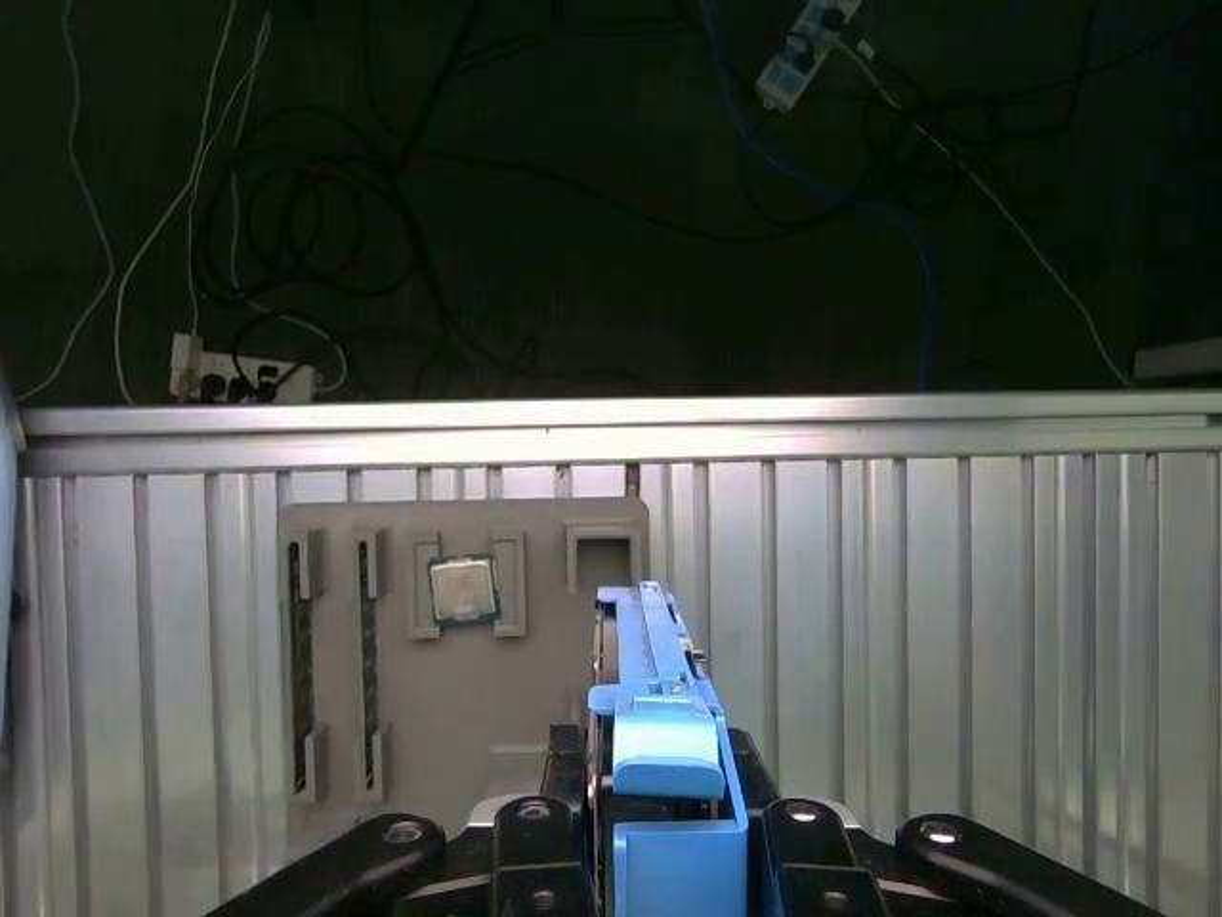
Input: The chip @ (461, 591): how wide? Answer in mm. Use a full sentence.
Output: Measured across, the chip @ (461, 591) comes to 36 millimetres.
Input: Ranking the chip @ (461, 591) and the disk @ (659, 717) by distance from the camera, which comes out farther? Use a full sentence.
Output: Of the chip @ (461, 591) and the disk @ (659, 717), the more remote from the camera is the chip.
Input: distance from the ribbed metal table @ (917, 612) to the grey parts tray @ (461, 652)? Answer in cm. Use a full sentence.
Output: The straight-line distance between the ribbed metal table @ (917, 612) and the grey parts tray @ (461, 652) is 27.2 centimetres.
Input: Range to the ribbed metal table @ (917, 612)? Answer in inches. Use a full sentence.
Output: The camera sees the ribbed metal table @ (917, 612) at a depth of 17.9 inches.
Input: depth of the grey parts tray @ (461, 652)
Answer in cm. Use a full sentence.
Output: From where the picture was taken, the grey parts tray @ (461, 652) is about 42.6 centimetres away.
